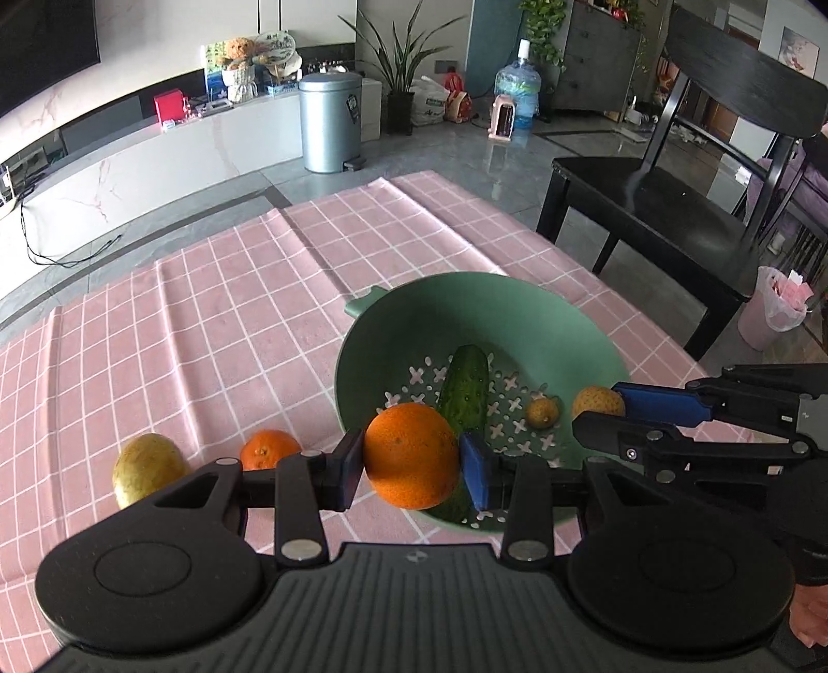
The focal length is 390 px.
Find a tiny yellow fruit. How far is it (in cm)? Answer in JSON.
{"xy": [542, 413], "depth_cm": 28.7}
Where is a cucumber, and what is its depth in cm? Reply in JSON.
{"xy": [464, 394], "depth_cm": 27.2}
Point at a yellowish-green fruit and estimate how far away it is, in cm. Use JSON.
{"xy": [149, 466], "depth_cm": 19.4}
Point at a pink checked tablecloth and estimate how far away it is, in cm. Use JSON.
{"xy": [207, 311], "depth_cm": 36.1}
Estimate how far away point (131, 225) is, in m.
1.180
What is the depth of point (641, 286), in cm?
111.3
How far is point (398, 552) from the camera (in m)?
0.059
